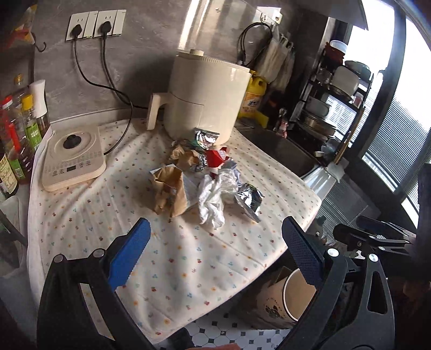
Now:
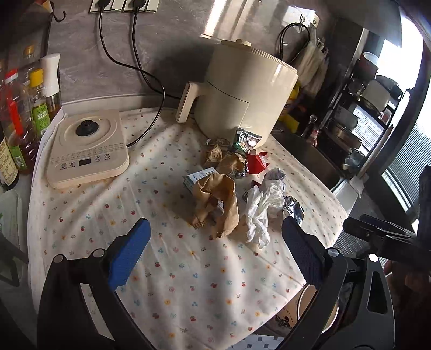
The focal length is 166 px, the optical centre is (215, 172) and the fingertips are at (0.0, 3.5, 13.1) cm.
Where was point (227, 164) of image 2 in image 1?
[185, 160]
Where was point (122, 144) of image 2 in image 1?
[100, 152]
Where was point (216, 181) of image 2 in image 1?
[168, 172]
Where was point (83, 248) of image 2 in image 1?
[71, 234]
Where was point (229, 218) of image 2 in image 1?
[178, 200]
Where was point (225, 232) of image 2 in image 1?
[175, 213]
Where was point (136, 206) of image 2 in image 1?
[111, 199]
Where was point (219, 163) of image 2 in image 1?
[179, 159]
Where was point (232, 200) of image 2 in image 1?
[179, 186]
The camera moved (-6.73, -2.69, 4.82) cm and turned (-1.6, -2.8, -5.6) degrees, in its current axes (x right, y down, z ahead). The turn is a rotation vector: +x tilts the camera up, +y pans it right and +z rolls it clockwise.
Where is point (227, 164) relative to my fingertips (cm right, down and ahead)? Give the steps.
Same point in image 1: (185, 160)
Lens distortion: small
With the camera's turn undone = (185, 160) rotated by (1.6, 2.8, 5.6) degrees = (195, 153)
Disparity in x = 195 − 227 = -32 px
Pixels from centre = 195 − 215 = -20 px
Depth = (focal length × move right − pixels from centre × move ahead) / disparity = (166 × (-6.73) − (-20) × 4.82) / (-32) = (-1117.18 − (-96.4)) / (-32) = -1020.78 / (-32) = 31.9 cm
Right of the camera = (x − centre x) × depth / focal length = (227 − 215) × 31.9 / 166 = 2.3 cm
Down from the camera = (y − centre y) × depth / focal length = (164 − 172) × 31.9 / 166 = -1.5 cm
Offset = (right, down, depth) − fingertips = (2.3, -1.5, 31.9) − (0.0, 3.5, 13.1) = (2.3, -5.0, 18.8) cm
Between the fingers? no
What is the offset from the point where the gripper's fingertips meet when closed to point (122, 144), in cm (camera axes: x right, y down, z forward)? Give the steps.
Same point in image 1: (100, 152)
Lens distortion: too large to triangulate
Estimated depth ≈ 27.9 cm
Right of the camera ≈ -17.6 cm
Down from the camera ≈ -5.3 cm
Offset = (right, down, depth) − fingertips = (-17.6, -5.3, 27.9) − (0.0, 3.5, 13.1) = (-17.6, -8.8, 14.8) cm
Between the fingers? no
